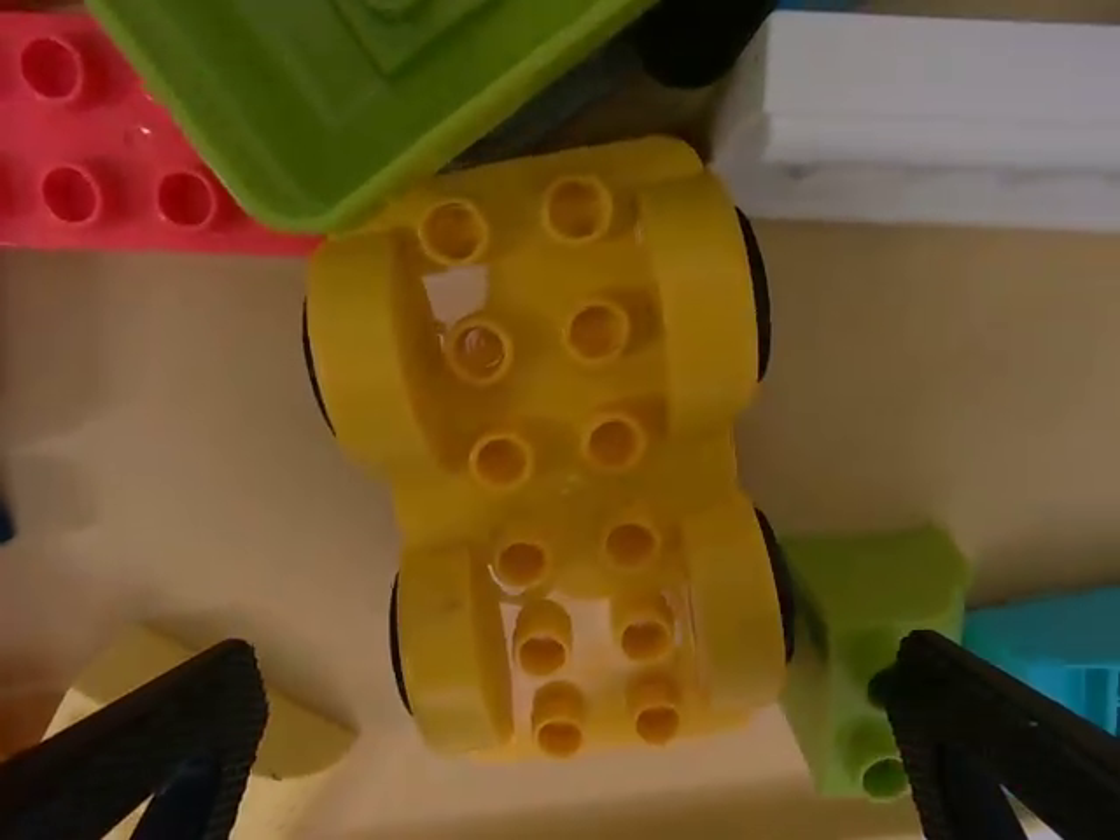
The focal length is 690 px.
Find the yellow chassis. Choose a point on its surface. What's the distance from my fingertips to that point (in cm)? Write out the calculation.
Where the fingertips would meet: pixel (578, 674), depth ≈ 9.5 cm
Yellow chassis: pixel (571, 464), depth ≈ 9.7 cm
Forward = object depth - fingertip depth = 9.7 - 9.5 = 0.2 cm
Right of the fingertips ≈ -0.1 cm
Down from the fingertips ≈ -2.9 cm
Distance = sqrt(forward^2 + right^2 + down^2) = sqrt(0.2^2 + (-0.1)^2 + (-2.9)^2) = 2.9 cm
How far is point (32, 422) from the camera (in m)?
0.120
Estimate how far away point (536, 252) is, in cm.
8.9
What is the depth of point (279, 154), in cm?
7.4
